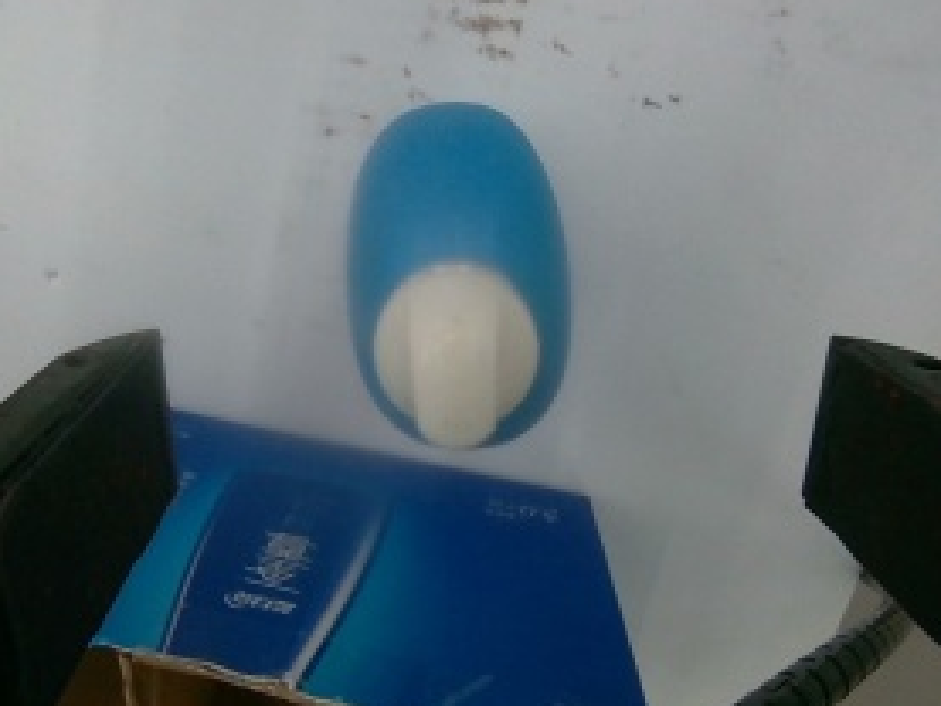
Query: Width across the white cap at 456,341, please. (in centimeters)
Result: approx. 3.3 cm
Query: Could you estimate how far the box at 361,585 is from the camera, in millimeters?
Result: approx. 254 mm
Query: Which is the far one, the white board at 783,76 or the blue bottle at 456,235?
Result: the white board
